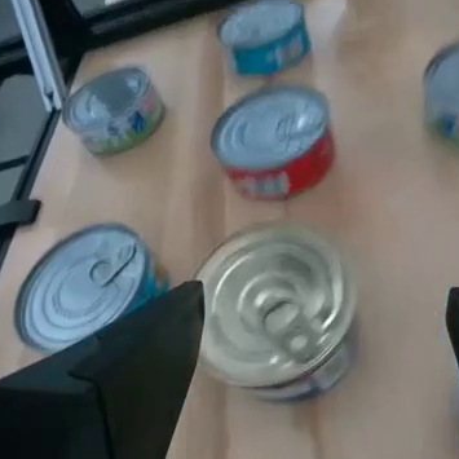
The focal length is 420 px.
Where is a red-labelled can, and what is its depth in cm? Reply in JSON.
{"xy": [274, 140], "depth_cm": 28.2}
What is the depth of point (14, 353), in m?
0.269
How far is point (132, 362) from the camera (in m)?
0.067
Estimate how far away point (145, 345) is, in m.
0.071
